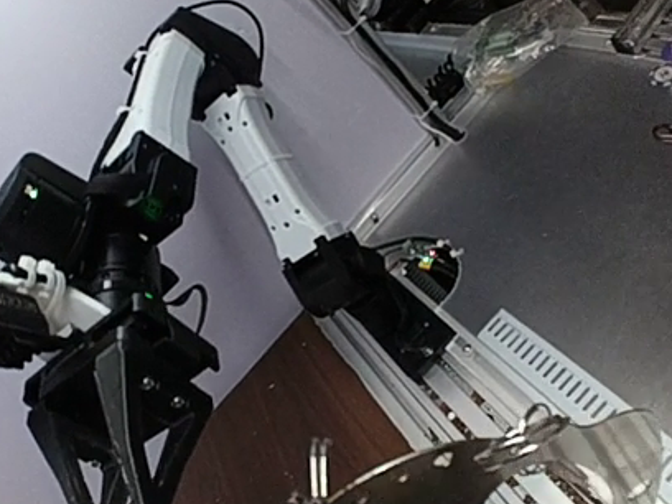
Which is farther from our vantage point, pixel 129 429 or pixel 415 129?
pixel 415 129

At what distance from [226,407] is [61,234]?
54.1 cm

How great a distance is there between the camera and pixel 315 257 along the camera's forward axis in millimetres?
562

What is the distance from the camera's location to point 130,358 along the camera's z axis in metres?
0.24

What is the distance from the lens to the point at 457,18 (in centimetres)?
105.2

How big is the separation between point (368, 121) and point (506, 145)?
8.00 inches

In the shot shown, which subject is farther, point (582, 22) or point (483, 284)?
point (582, 22)

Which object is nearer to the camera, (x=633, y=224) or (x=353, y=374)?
(x=633, y=224)

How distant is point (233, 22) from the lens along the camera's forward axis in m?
0.66

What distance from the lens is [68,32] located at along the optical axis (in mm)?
582

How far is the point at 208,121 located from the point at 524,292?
1.250ft

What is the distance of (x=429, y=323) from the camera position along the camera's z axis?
60.8 centimetres

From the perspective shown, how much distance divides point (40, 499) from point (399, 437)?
683 mm

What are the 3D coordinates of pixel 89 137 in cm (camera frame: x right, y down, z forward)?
(-31.0, -14.4, 64.1)

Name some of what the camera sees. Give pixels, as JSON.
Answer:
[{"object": "keyring", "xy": [570, 473]}]

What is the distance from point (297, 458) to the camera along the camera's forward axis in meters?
0.63

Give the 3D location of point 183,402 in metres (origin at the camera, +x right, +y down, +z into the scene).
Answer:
(-0.075, 0.075, 0.260)

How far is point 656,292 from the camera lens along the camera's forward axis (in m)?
0.44
